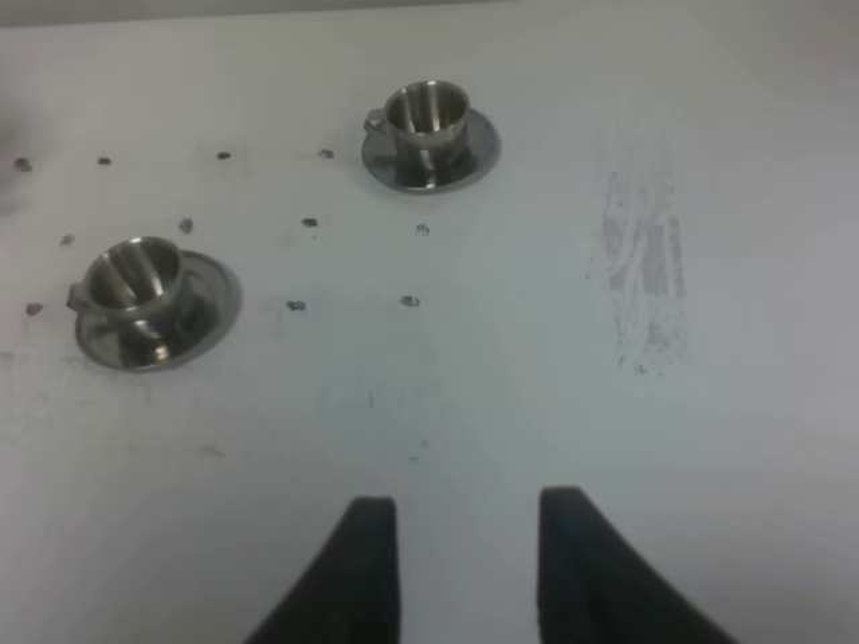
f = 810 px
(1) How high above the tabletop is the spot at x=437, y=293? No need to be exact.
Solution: 0 cm
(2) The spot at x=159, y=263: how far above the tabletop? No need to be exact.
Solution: 3 cm
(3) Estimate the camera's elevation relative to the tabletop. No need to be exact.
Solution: 36 cm
